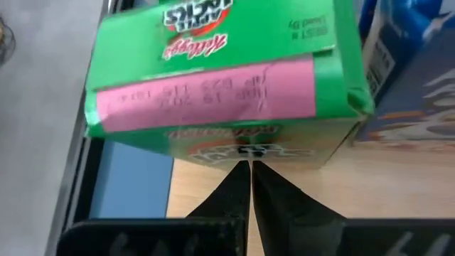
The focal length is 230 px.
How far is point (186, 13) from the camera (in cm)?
7.2
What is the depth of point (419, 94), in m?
0.08
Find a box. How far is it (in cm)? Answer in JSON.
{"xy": [225, 85], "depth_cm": 6.3}
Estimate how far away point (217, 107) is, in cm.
6.4
